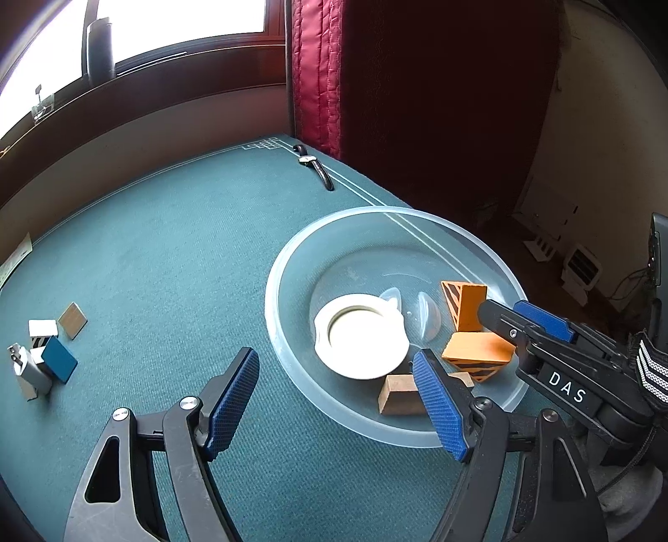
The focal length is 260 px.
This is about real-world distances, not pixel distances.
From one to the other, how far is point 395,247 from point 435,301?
75mm

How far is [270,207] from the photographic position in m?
0.305

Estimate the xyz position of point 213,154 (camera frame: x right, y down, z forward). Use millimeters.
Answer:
(-244, -259, 433)

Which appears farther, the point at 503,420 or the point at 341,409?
the point at 341,409

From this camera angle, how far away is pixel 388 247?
0.268 meters

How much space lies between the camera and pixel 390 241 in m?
0.271

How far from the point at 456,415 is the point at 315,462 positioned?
10.8 centimetres

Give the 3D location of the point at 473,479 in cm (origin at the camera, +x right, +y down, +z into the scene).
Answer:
(3.3, 4.7, 4.1)

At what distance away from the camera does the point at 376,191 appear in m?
0.349

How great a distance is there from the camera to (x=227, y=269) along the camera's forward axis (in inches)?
9.11

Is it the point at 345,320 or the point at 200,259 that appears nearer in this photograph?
the point at 345,320

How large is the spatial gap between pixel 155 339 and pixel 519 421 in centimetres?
24.2

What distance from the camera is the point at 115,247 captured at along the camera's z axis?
0.799 feet

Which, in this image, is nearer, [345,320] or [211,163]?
[345,320]

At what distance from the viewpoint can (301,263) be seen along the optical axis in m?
0.215

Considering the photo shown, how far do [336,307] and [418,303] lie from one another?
8.3 cm

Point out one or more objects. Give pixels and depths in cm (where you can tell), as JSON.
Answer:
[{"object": "wood-framed window", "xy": [175, 45]}, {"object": "wooden block", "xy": [398, 399], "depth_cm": 14.1}, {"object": "wristwatch", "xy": [317, 166], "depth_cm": 35.9}, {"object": "clear bowl", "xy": [292, 375]}, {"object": "table", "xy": [175, 233], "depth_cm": 26.5}, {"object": "white ring", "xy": [360, 335]}]

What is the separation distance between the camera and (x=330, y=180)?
0.345 m
